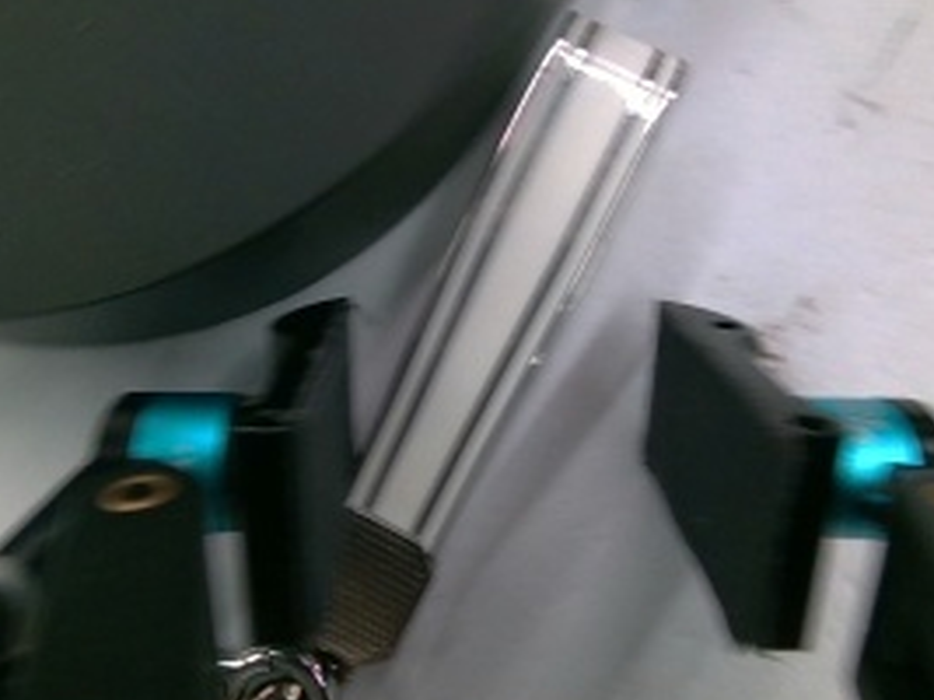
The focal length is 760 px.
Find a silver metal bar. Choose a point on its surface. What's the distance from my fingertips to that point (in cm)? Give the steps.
Where the fingertips would meet: at (495, 376), depth ≈ 11.4 cm
Silver metal bar: at (512, 274), depth ≈ 11.4 cm
Ahead = object depth − fingertip depth = 11.4 − 11.4 = 0.0 cm
Right of the fingertips ≈ 0.3 cm
Down from the fingertips ≈ -1.5 cm
Distance = √(ahead² + right² + down²) = √(0.0² + 0.3² + (-1.5)²) = 1.5 cm
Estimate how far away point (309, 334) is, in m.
0.091
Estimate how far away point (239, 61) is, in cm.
11.8
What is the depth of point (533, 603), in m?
0.107
